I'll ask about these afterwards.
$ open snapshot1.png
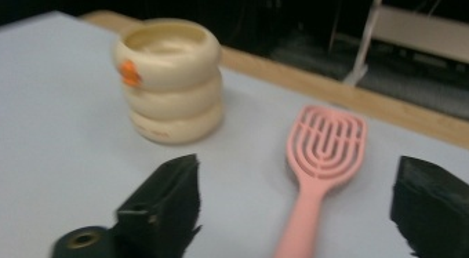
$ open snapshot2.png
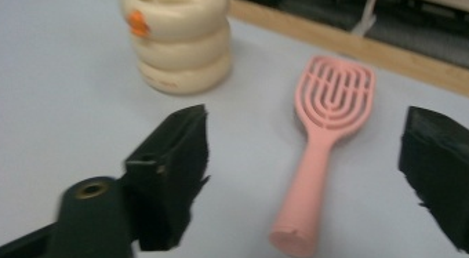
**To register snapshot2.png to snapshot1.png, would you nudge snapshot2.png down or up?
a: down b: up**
a

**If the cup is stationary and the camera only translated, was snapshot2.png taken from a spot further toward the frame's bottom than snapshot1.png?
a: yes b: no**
a

